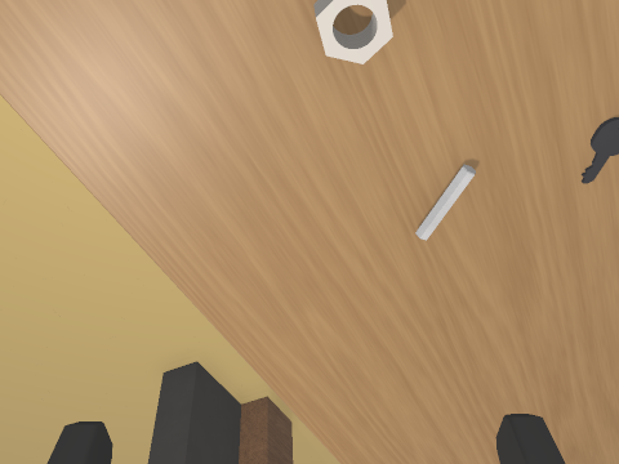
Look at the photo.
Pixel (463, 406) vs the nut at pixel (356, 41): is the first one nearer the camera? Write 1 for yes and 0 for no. 0
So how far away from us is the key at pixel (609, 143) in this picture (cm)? 32.5 centimeters
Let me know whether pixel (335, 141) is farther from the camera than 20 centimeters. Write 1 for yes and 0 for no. 1
